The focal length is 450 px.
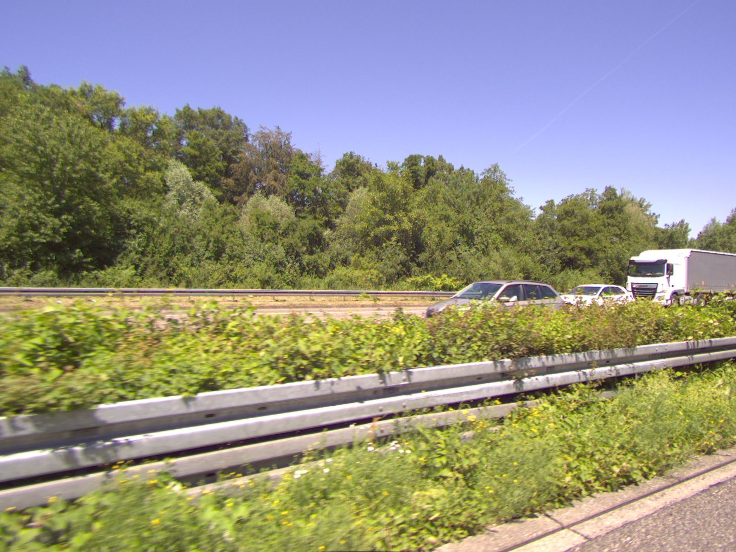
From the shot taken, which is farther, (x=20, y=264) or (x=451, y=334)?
(x=20, y=264)

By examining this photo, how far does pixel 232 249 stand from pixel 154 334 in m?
22.3

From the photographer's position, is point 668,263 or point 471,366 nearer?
point 471,366

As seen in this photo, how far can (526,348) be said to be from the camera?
4317mm

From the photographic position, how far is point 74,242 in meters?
20.8

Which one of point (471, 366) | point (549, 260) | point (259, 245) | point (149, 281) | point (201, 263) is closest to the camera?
point (471, 366)

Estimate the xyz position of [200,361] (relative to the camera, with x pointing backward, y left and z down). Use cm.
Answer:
(-292, 108, 53)

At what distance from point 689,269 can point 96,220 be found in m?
36.7

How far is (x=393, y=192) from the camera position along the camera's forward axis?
105 ft

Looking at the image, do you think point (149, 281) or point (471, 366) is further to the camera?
point (149, 281)

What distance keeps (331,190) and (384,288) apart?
38.5m

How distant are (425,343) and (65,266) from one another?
22184 millimetres

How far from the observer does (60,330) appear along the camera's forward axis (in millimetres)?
3149

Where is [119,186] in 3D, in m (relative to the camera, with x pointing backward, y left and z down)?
(-28.08, 15.42, -5.35)

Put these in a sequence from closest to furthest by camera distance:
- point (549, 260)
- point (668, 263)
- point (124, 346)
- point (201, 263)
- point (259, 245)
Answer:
1. point (124, 346)
2. point (201, 263)
3. point (259, 245)
4. point (668, 263)
5. point (549, 260)

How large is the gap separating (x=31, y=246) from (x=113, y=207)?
4.25 meters

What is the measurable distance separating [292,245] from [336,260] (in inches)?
148

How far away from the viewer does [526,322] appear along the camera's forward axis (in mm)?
4433

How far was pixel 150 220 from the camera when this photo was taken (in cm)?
2381

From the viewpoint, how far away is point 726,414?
458 cm

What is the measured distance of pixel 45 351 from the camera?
328 cm

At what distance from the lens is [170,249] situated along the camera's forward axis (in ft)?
80.5

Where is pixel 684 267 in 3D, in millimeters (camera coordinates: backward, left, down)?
(-31008, -21637, -569)
